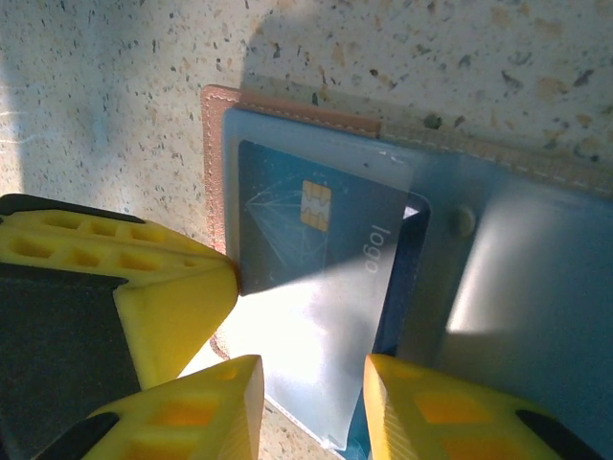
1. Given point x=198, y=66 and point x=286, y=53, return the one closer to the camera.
point x=286, y=53
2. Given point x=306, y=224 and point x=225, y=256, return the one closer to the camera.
point x=306, y=224
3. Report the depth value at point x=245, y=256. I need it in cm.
11.7
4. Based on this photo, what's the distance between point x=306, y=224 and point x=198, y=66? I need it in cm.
6.4
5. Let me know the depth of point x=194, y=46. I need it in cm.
11.6
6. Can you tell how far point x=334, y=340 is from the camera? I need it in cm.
10.1
